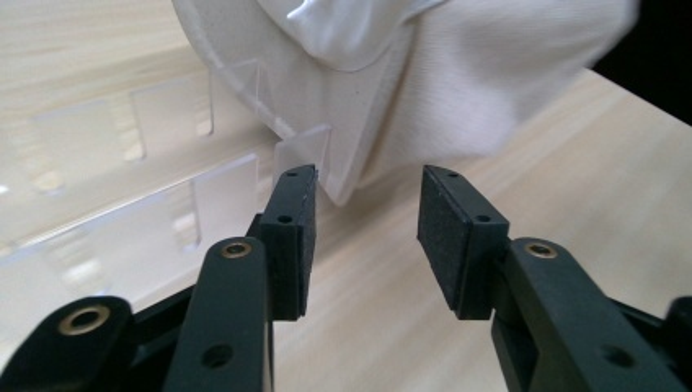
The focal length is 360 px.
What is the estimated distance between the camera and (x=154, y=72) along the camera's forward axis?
27.7 cm

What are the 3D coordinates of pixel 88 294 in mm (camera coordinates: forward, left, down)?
(138, 101, 39)

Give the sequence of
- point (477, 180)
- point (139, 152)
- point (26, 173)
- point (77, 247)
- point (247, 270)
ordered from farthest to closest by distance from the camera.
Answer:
1. point (477, 180)
2. point (139, 152)
3. point (26, 173)
4. point (77, 247)
5. point (247, 270)

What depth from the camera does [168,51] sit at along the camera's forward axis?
0.297 m

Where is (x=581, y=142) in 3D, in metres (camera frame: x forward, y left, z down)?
(0.312, -0.209, -0.047)

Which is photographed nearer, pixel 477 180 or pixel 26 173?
pixel 26 173

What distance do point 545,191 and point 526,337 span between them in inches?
8.89

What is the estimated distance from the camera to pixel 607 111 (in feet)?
1.157

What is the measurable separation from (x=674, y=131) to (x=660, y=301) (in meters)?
0.227

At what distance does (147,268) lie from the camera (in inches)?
5.95

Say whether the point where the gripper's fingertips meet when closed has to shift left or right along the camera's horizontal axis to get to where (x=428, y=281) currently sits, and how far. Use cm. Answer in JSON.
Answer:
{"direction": "right", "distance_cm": 3.7}

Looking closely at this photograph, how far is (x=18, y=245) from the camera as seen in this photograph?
0.176 metres

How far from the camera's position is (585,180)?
28.0cm

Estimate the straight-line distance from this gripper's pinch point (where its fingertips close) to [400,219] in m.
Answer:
0.119

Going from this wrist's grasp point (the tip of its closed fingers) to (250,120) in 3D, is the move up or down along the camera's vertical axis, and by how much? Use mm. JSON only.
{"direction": "up", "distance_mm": 50}

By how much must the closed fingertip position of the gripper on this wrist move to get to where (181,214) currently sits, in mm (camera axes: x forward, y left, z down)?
(30, 76, 5)

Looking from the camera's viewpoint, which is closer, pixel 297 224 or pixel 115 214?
pixel 297 224

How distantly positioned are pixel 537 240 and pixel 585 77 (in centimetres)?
41.3

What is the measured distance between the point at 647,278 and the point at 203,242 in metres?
0.272

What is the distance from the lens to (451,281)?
89 mm

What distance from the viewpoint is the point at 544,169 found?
28.1cm

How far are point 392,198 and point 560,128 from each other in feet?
0.641

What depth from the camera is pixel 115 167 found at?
18.2 cm

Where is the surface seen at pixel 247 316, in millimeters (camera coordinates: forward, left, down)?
(58, 16, 20)

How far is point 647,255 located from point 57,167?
1.159 feet

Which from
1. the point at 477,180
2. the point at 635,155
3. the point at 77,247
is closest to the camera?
the point at 77,247

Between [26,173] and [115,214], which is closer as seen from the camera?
[115,214]
